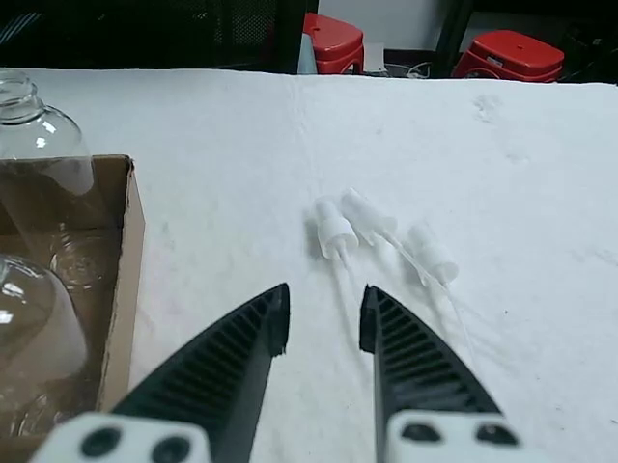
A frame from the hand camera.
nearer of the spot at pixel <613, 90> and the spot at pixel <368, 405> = the spot at pixel <368, 405>
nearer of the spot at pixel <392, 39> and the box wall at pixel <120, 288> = the box wall at pixel <120, 288>
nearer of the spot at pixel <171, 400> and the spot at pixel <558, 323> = the spot at pixel <171, 400>
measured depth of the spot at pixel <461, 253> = 327 mm
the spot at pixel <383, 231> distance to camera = 324 mm
